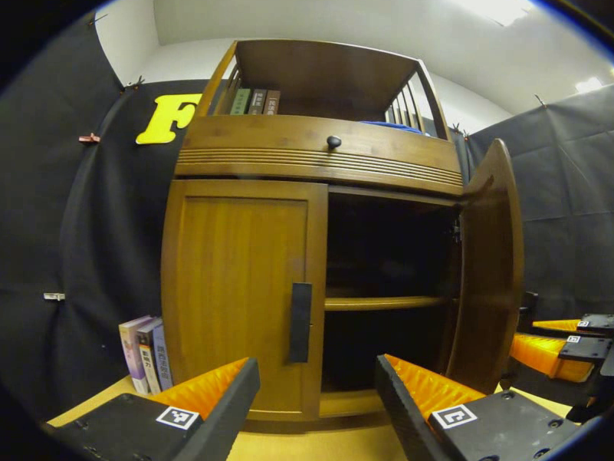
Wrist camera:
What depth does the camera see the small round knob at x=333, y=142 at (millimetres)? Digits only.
414
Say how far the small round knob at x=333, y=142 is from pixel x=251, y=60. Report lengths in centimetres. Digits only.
56.1
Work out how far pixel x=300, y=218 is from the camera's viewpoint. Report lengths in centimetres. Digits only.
41.3
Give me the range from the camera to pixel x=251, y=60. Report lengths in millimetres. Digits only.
620
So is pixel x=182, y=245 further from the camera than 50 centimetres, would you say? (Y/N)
N
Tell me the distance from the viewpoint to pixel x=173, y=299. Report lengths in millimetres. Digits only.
369
